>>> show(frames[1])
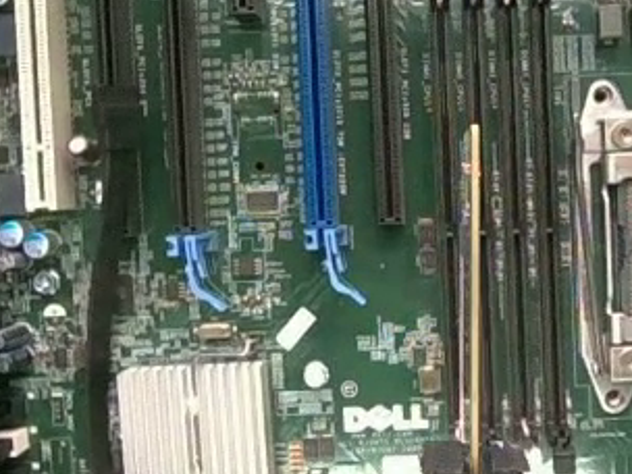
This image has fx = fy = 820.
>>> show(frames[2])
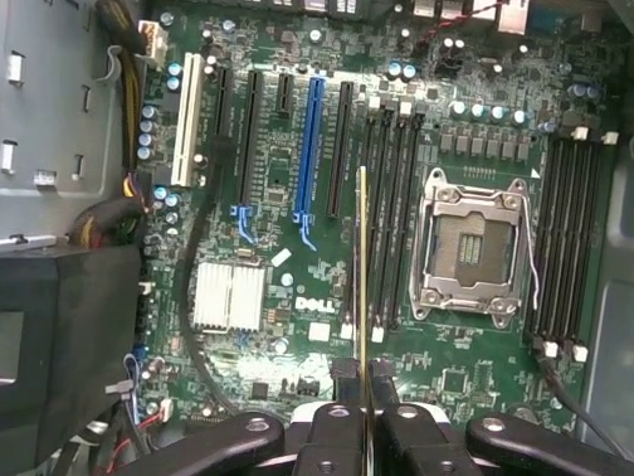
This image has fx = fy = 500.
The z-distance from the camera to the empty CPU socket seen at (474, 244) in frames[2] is 332 mm.
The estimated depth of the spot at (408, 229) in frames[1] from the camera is 254 mm.
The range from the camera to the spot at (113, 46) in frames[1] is 255 mm.
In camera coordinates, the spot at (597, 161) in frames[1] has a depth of 243 mm.
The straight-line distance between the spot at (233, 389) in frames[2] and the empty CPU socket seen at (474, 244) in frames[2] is 193 mm.
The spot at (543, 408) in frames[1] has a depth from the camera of 248 mm.
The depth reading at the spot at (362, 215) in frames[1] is 256 mm.
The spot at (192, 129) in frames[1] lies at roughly 259 mm from the camera.
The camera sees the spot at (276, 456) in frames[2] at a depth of 99 mm.
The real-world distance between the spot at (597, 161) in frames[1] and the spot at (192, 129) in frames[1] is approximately 125 mm.
